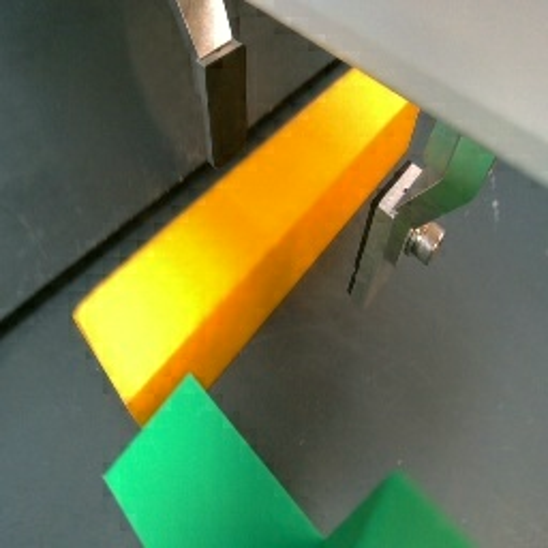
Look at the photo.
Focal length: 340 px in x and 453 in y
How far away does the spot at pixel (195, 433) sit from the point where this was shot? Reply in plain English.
Maybe 9.1cm.
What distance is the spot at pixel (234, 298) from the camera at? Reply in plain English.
Looks like 12.8cm.
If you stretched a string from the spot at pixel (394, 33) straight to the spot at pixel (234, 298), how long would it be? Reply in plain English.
I get 8.6cm.
